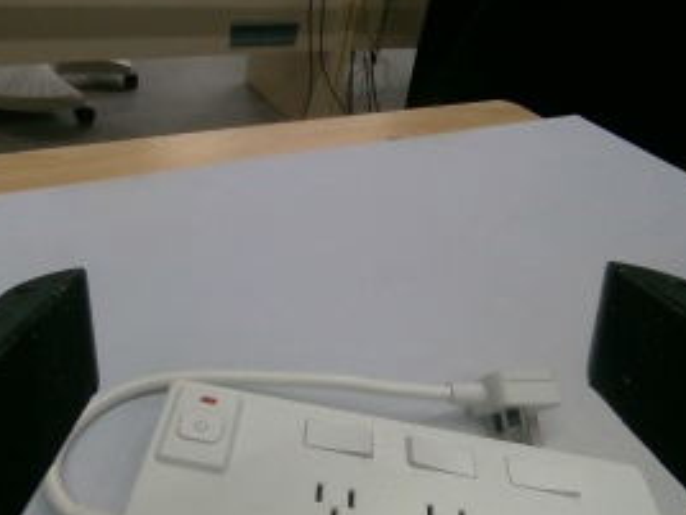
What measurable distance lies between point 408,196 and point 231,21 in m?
1.269

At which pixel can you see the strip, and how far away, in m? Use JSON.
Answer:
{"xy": [382, 488], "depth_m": 0.223}

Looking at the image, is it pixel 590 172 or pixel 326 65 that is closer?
pixel 590 172

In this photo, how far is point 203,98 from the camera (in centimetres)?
205.2

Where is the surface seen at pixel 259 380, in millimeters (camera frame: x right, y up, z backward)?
(-41, -60, -269)

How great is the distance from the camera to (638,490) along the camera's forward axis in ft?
0.818

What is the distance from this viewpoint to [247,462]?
219 mm

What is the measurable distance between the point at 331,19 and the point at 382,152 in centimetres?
132.4

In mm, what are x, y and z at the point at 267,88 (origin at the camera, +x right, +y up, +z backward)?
(-290, 644, -2098)

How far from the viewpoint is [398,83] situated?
6.691 feet

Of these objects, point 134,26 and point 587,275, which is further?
point 134,26

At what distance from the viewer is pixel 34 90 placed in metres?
1.639

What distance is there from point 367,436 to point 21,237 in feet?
0.825

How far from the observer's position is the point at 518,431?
273 mm

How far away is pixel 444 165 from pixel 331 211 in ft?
0.490

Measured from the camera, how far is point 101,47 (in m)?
1.366

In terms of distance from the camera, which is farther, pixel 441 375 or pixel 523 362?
pixel 523 362

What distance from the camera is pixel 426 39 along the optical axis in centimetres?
157.9

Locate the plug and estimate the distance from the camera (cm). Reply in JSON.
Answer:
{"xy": [513, 398], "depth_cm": 26.9}
